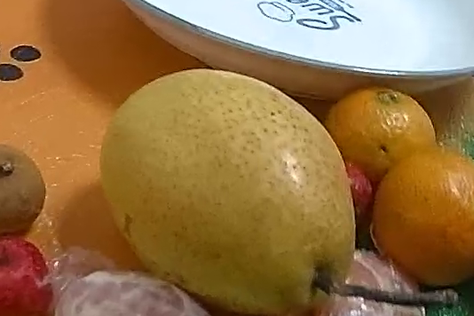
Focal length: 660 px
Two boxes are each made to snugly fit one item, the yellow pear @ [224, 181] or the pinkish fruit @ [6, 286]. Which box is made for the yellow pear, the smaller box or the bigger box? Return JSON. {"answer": "the bigger box"}
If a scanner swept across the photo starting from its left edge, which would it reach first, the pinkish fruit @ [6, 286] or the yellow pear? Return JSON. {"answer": "the pinkish fruit"}
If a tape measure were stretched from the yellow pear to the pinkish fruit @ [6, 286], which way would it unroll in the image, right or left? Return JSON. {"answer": "left"}
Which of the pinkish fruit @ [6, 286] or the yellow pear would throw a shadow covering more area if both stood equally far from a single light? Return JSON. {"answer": "the yellow pear"}
